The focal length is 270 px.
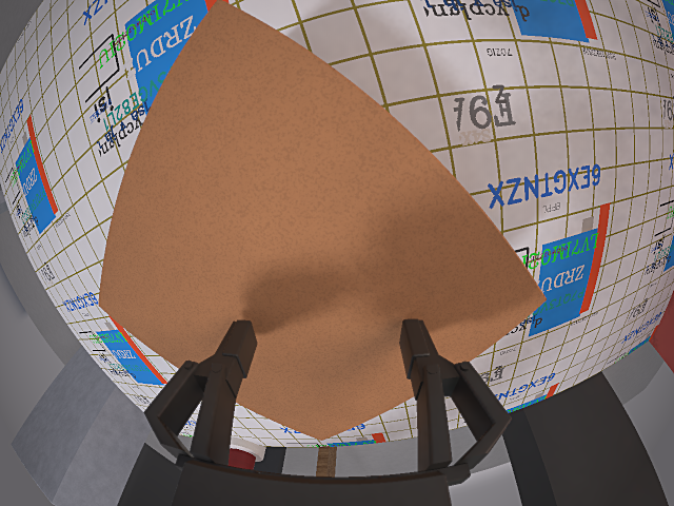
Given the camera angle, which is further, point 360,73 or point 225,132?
point 360,73

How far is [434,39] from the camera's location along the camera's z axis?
0.465 ft

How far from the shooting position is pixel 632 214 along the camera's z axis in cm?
17.9

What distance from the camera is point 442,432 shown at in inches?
2.87

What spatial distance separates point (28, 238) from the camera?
243 mm

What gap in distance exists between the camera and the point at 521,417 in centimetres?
78.3

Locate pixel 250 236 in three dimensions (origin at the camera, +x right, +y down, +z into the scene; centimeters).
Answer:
(-3.9, -0.7, 11.7)

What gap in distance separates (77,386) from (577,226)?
1.83 metres

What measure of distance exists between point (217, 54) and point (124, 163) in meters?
0.19

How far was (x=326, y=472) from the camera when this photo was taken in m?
1.40

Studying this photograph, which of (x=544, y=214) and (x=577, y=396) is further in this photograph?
(x=577, y=396)

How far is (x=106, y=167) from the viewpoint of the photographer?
0.635 feet

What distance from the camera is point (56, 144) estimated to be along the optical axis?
178mm

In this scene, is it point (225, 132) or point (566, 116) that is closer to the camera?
point (225, 132)

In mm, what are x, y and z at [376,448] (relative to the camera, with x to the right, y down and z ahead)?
(381, 1887, 2140)

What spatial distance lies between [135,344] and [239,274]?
0.34m

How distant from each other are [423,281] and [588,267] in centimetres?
25.9
